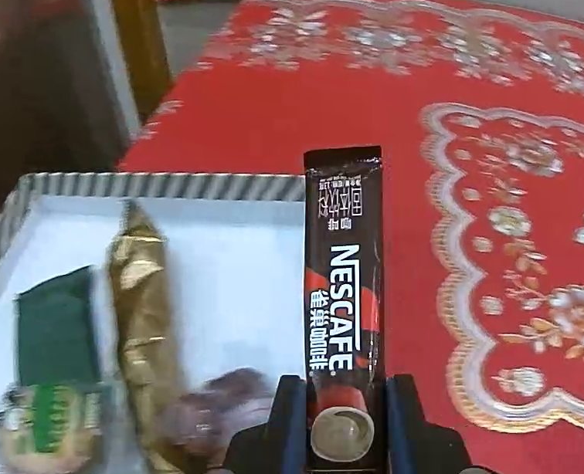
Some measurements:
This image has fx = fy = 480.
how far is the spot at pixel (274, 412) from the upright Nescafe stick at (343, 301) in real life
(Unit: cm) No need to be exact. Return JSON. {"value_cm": 4}
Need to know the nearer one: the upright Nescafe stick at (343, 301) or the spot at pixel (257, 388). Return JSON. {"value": "upright Nescafe stick at (343, 301)"}
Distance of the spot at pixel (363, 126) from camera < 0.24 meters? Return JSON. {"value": false}
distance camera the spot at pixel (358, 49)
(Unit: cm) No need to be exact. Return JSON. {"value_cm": 46}
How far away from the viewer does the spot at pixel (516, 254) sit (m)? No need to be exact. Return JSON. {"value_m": 0.27}
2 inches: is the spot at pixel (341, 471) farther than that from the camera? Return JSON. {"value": true}
